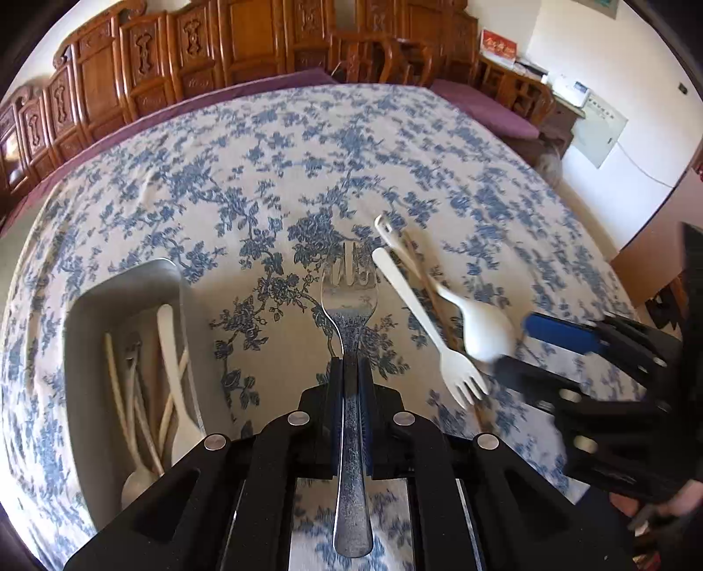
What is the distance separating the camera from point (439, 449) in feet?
0.211

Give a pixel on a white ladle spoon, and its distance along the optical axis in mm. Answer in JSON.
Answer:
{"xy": [479, 330], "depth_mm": 187}

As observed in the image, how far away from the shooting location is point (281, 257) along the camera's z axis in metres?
0.229

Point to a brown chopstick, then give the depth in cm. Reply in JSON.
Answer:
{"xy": [433, 292], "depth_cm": 22.0}

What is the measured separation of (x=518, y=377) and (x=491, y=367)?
72 mm

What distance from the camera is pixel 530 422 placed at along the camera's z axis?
171 millimetres

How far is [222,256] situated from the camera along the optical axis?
0.734ft

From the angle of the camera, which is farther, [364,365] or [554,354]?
[554,354]

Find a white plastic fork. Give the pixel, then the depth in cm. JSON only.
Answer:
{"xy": [429, 325], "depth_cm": 19.8}

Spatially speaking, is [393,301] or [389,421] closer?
[389,421]

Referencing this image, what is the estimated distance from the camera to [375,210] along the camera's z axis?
0.266 m

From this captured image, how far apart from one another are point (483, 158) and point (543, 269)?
22.1cm

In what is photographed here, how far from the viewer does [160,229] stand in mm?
236

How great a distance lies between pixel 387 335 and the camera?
20.1 centimetres

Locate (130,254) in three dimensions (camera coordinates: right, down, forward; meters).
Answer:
(-0.238, -0.049, 0.218)

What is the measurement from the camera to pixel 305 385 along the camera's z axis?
0.178 meters

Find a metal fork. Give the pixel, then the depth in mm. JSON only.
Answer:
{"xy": [350, 303], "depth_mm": 141}

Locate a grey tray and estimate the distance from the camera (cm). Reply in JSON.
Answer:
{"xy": [128, 281], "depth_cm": 15.4}

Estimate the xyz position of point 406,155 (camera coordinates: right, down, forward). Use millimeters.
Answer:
(76, -196, 328)

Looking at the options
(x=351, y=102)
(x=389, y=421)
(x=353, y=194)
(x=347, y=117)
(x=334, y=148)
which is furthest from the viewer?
(x=351, y=102)

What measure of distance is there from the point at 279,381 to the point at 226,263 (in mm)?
115

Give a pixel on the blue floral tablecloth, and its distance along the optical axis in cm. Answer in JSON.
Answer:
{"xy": [264, 154], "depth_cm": 30.7}

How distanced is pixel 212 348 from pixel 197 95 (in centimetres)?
117.7
